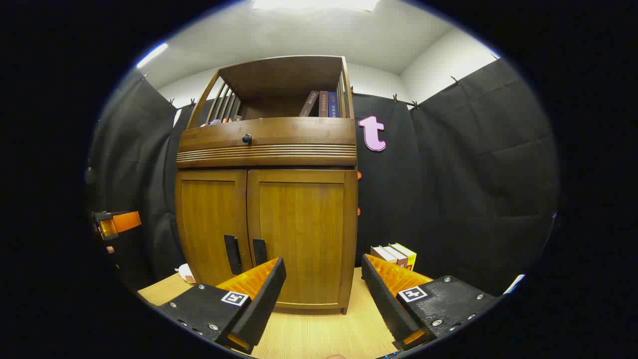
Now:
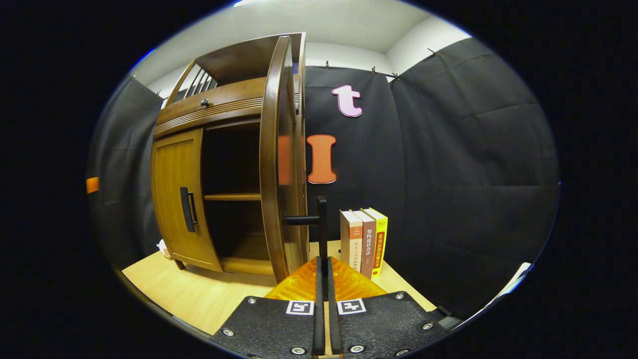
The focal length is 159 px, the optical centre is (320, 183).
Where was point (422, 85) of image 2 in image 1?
[442, 117]
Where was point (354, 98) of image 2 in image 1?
[378, 131]
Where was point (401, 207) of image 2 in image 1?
[417, 238]
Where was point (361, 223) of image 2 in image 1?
[395, 260]
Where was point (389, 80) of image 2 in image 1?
[409, 108]
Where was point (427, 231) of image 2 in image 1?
[439, 258]
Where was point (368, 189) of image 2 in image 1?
[387, 222]
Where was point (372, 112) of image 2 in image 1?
[394, 145]
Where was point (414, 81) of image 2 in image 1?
[434, 111]
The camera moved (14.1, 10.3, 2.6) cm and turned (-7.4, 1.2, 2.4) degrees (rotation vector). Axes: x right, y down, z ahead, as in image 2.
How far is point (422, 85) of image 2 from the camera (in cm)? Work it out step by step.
Same point in image 1: (442, 117)
Lens distortion: too large to triangulate
Depth ~ 73.2 cm
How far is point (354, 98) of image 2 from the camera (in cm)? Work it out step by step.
Same point in image 1: (378, 131)
Lens distortion: too large to triangulate
Depth ~ 97.9 cm
